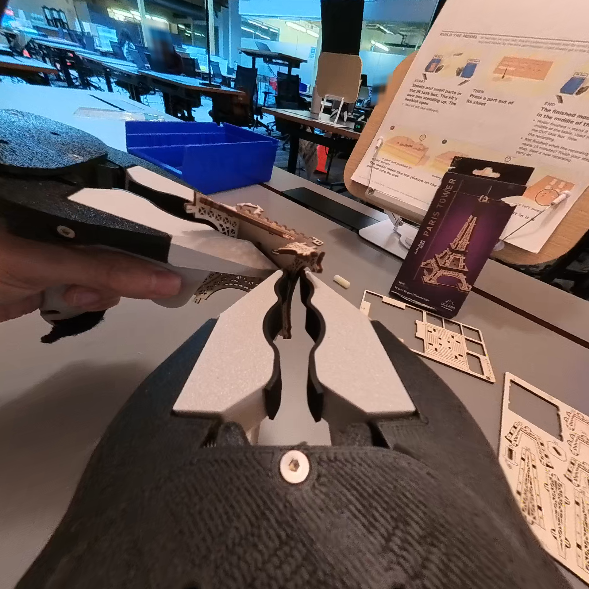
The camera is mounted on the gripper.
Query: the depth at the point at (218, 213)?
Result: around 12.7 cm
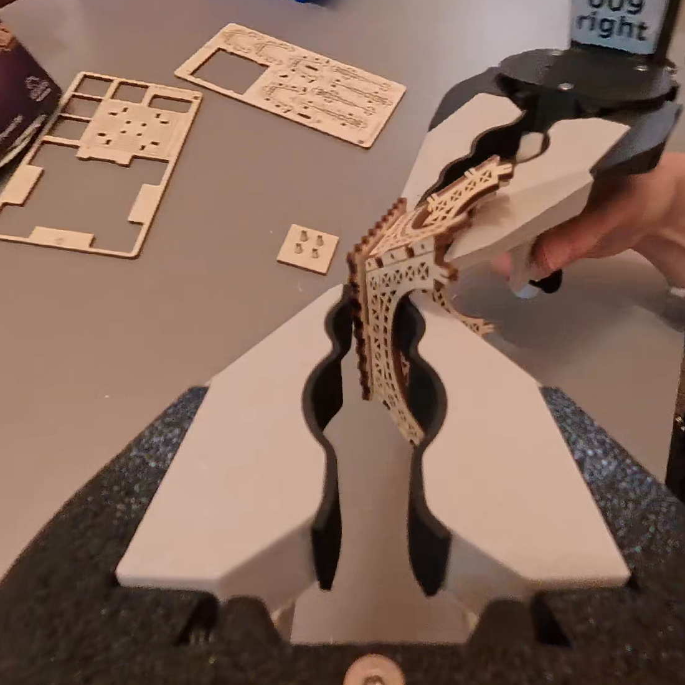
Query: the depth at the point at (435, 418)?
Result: around 10.2 cm
